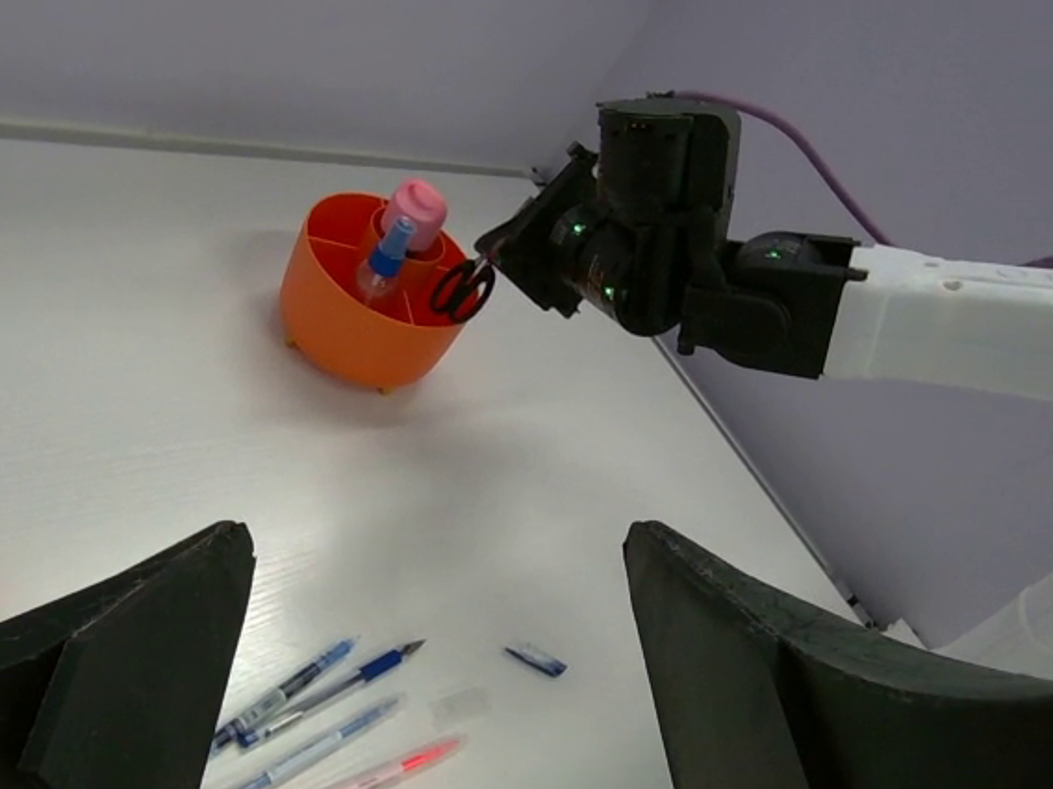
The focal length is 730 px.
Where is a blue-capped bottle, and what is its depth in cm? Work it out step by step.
Location: (379, 269)
Endpoints: (369, 305), (395, 222)
Apparent span = √((395 − 369)² + (305 − 222)²) = 87 px
True span ≈ 6.3 cm
Distance from the camera = focal length × true span ÷ apparent span = 730 × 6.3 ÷ 87 = 52.9 cm
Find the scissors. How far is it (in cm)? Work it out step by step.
Location: (469, 278)
Endpoints: (447, 273), (481, 307)
Apparent span = √((481 − 447)² + (307 − 273)²) = 48 px
True span ≈ 3.7 cm
Distance from the camera = focal length × true span ÷ apparent span = 730 × 3.7 ÷ 48 = 56.3 cm
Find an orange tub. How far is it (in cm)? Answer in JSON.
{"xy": [367, 347], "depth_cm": 54.5}
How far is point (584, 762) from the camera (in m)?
0.50
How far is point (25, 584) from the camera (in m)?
0.40
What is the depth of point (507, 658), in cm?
52.0
